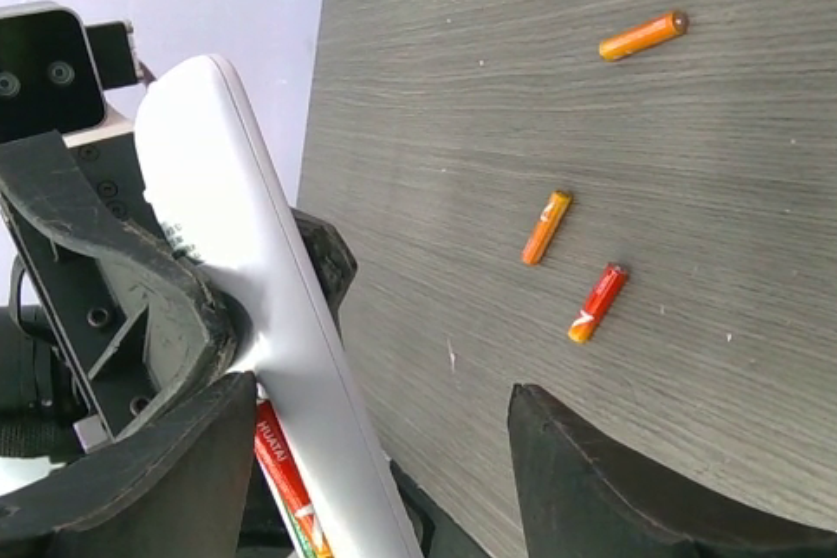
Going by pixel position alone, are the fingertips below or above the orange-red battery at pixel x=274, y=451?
In the image, the fingertips are above the orange-red battery at pixel x=274, y=451.
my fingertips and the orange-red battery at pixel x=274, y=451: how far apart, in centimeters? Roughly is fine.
The orange-red battery at pixel x=274, y=451 is 3 cm away.
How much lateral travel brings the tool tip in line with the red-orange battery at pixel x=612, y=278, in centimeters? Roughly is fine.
Probably 10 cm to the right.
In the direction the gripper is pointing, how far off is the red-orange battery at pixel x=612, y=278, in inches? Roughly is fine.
5 in.
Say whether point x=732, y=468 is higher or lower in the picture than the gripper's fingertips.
Point x=732, y=468 is lower in the picture.
